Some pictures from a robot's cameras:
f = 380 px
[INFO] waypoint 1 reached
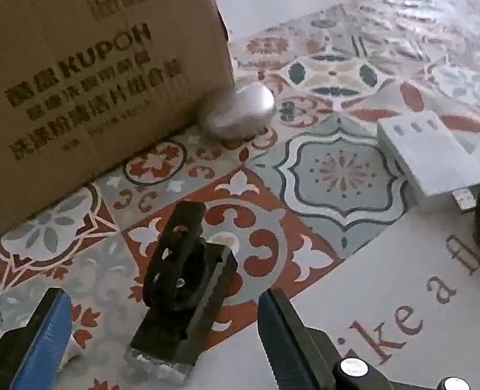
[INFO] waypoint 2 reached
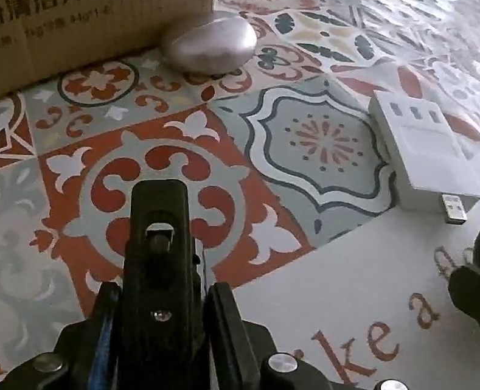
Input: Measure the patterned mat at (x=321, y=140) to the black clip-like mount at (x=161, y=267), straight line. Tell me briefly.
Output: Somewhere around 13.0 centimeters.
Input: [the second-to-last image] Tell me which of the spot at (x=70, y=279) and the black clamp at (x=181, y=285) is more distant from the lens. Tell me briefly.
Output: The spot at (x=70, y=279).
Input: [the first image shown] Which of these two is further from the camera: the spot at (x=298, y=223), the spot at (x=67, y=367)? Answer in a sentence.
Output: It's the spot at (x=298, y=223).
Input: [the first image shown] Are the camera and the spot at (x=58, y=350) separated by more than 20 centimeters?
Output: nope
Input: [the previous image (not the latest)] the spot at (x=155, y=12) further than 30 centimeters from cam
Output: nope
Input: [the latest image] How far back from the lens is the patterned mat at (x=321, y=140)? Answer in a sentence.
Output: The patterned mat at (x=321, y=140) sits about 19.4 centimeters away.
